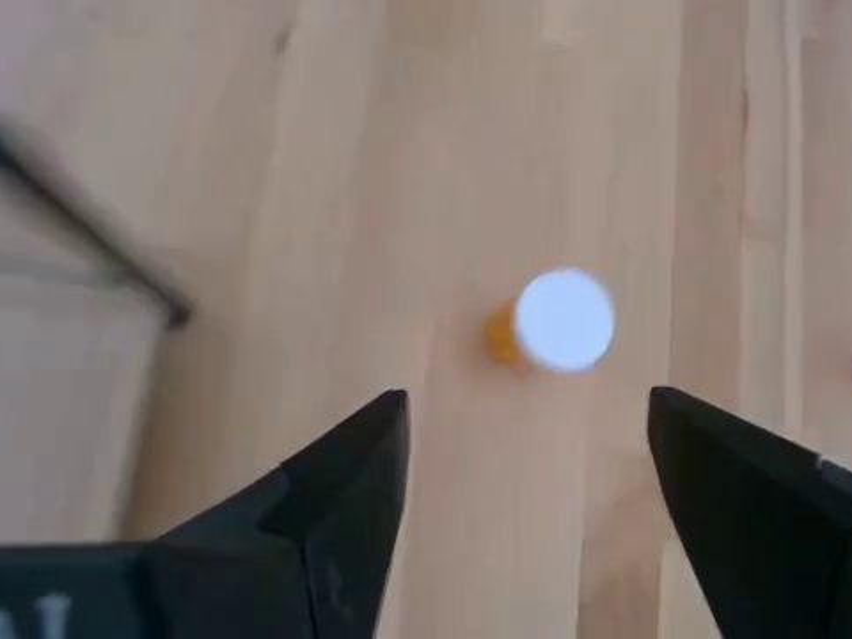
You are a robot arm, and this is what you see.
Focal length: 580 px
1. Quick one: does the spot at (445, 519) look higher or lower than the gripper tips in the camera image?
lower
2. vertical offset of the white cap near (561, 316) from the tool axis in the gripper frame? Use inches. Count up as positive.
-1.4
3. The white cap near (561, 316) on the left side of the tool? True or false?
false
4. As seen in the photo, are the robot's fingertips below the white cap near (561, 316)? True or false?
true
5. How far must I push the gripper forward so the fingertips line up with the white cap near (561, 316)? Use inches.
5.8
